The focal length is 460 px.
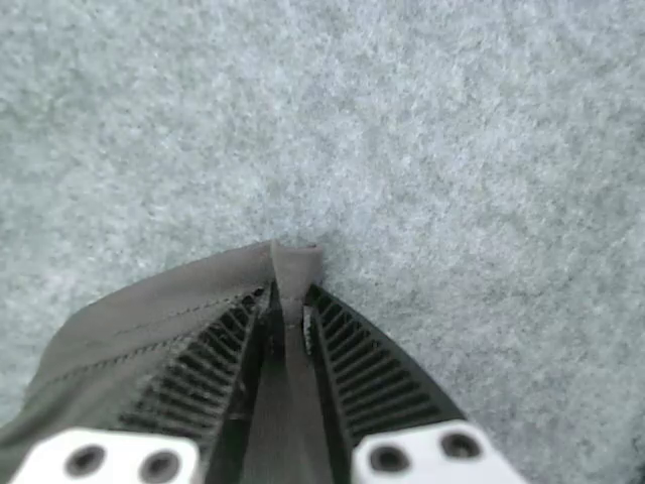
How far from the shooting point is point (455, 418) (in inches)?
3.33

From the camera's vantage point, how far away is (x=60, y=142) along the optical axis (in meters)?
0.115

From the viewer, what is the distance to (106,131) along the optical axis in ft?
0.377

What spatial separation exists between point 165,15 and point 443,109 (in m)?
0.073

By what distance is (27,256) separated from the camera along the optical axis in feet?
0.387

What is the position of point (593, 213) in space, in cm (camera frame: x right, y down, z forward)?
(7.4, -0.6, 12.4)

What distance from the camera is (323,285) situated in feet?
0.400

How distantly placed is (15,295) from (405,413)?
102mm

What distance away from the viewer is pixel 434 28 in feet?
0.382

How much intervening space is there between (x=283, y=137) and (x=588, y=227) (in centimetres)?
8.5

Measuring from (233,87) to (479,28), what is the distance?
2.53 inches

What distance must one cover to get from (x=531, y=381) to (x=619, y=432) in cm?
3.1

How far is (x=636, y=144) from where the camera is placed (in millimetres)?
122

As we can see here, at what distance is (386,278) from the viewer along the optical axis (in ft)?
0.403

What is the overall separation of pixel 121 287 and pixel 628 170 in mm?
138

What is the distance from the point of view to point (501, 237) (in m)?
0.123

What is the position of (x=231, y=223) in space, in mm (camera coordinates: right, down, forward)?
(-22, -4, 119)

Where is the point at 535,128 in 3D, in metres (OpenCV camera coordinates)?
(0.057, -0.028, 0.121)
